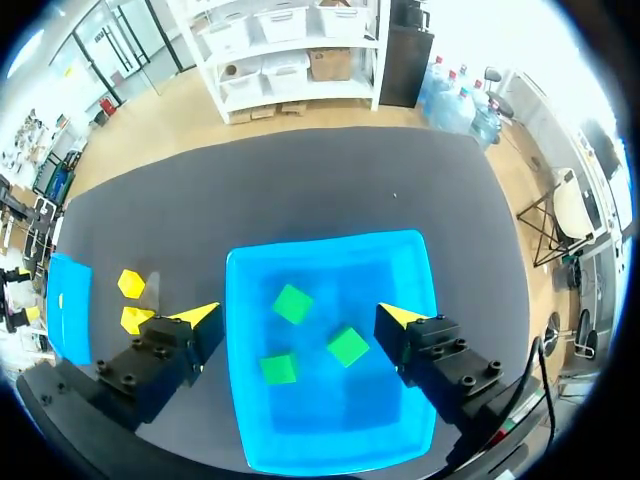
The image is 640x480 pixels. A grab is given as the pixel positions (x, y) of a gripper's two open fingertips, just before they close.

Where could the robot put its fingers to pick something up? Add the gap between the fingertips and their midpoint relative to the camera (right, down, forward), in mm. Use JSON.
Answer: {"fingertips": [[326, 357], [364, 325]], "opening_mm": 51, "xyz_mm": [39, 110, 193]}

